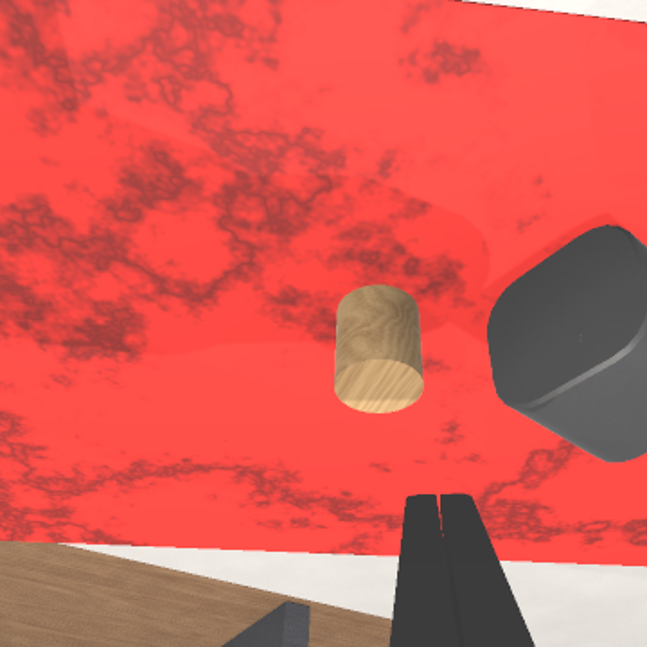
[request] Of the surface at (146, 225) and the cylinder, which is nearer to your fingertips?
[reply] The cylinder.
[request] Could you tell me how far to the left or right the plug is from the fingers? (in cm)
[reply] 3.7 cm right.
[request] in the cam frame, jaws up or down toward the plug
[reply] Up.
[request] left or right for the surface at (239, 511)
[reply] Left.
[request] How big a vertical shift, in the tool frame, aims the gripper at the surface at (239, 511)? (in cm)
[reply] 9.7 cm down.
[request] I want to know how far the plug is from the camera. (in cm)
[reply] Roughly 15.0 cm.
